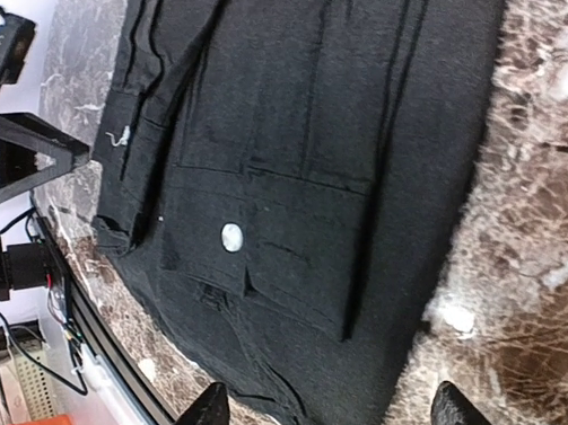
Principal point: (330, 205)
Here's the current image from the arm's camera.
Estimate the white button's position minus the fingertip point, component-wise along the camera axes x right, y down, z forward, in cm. (-4.1, -3.8, 6.6)
